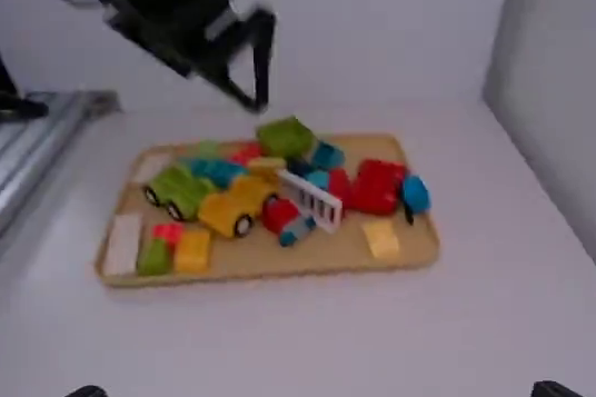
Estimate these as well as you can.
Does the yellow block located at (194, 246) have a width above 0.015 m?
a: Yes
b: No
a
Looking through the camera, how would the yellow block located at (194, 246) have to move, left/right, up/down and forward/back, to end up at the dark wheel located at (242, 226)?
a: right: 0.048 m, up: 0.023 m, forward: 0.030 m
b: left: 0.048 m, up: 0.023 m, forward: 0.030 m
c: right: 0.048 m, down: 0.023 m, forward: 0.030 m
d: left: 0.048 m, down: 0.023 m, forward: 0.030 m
a
